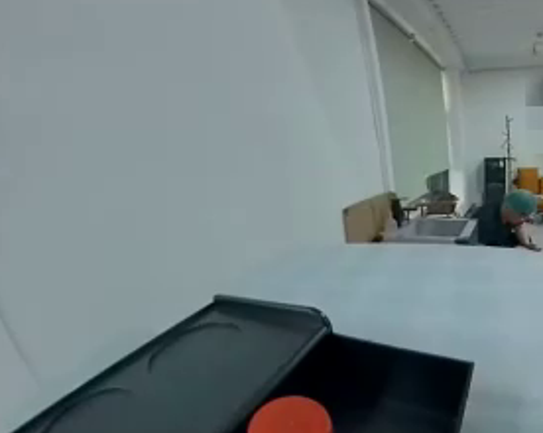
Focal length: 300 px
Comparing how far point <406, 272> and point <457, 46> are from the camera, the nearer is point <406, 272>.
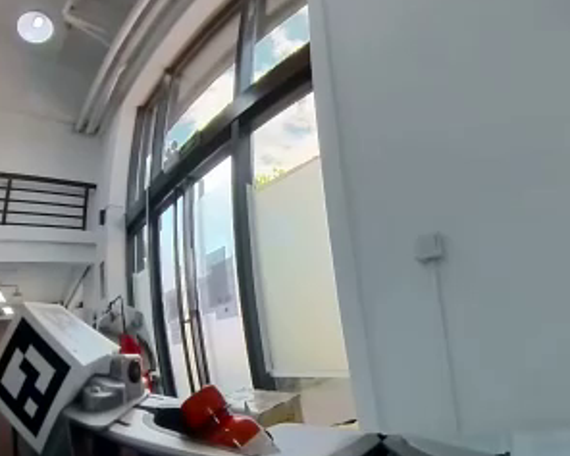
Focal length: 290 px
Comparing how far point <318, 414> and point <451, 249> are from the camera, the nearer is point <451, 249>.
